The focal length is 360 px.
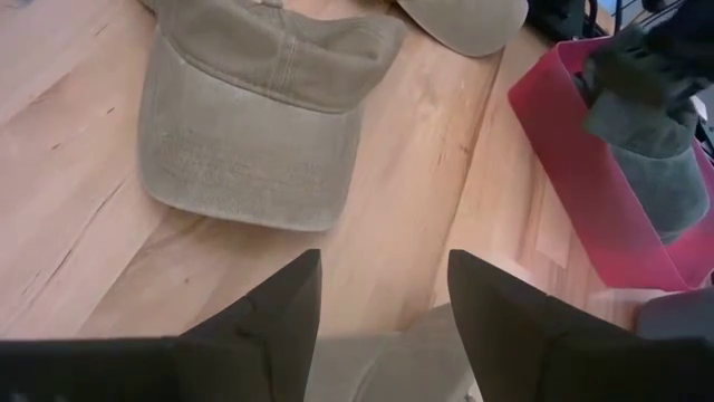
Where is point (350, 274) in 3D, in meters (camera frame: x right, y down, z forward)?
(-0.003, 0.048, 0.249)

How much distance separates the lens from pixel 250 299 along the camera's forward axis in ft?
0.235

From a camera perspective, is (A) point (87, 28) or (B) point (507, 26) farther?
(B) point (507, 26)

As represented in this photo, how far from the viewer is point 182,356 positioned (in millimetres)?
35

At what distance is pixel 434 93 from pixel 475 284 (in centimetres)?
29.1

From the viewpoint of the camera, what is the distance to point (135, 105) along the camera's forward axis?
0.725 ft

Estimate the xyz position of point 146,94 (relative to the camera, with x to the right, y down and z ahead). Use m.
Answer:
(-0.125, -0.066, 0.217)

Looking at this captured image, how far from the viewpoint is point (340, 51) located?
0.805 ft

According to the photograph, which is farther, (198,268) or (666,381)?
(198,268)

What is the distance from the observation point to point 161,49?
0.719 feet

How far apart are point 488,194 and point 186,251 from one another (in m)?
0.254

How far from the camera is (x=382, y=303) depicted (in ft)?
0.826

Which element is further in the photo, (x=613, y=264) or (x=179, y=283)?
(x=613, y=264)

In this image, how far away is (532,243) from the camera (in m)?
0.338

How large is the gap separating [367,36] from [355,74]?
0.044 meters

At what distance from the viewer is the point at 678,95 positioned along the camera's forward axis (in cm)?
28.3

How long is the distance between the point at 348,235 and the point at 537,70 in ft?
0.852

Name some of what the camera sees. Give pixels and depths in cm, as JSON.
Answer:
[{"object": "tan hat", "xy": [257, 111], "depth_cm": 20.5}]
